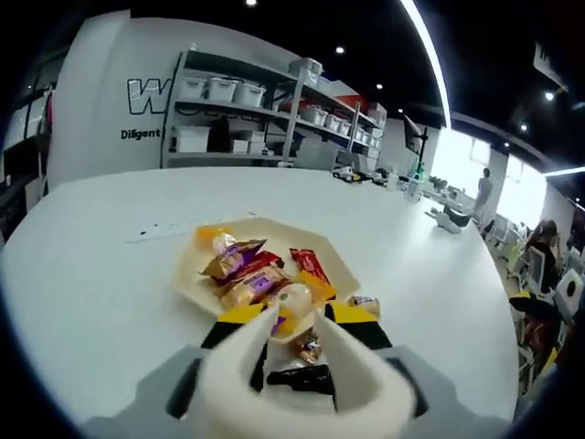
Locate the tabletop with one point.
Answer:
(83, 265)

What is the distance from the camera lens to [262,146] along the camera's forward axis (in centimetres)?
238.1

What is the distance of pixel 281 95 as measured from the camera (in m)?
2.537

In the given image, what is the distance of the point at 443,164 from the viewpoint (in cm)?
394.3

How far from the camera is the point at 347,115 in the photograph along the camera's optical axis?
333.5 cm

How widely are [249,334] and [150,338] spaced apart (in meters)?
0.125

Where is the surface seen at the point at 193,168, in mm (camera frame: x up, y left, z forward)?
(223, 451, 741)

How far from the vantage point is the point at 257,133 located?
7.390 feet

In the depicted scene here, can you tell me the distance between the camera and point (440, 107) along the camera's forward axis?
3.083 m

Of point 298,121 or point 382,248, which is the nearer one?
point 382,248

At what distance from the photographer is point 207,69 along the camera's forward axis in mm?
1593

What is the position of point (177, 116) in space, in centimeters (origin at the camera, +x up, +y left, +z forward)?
(122.4, 140.5, 173.2)

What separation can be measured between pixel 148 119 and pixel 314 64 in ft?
7.462

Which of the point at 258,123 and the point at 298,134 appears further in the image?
the point at 298,134

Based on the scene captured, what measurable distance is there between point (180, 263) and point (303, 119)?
114.51 inches

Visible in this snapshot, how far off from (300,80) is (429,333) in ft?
8.666

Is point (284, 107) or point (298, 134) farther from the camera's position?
point (298, 134)

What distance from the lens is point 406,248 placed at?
38.0cm

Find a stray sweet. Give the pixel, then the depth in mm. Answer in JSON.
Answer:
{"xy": [308, 346], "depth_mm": 136}
